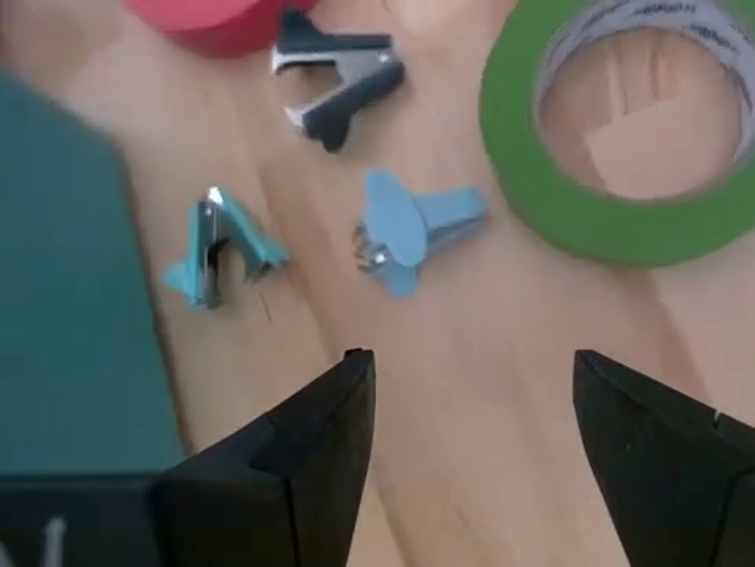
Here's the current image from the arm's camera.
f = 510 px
Question: Say whether the arm needs to shift left or right to align with the teal bin seen at 19,300.
Answer: left

Question: If the end effector travels 3 centimetres straight along where it's pointed, does it stop short of the teal bin seen at 19,300?
Answer: yes

Question: so is the black staple remover seen at 359,100 left of the tool tip or what
Answer: yes

Question: What's the approach-axis offset to the black staple remover seen at 359,100 from the fingertips?
Answer: ~13.7 centimetres

Question: What is the vertical displacement of the black staple remover seen at 359,100 from the gripper axis in the gripper frame?
Answer: 5.7 centimetres up

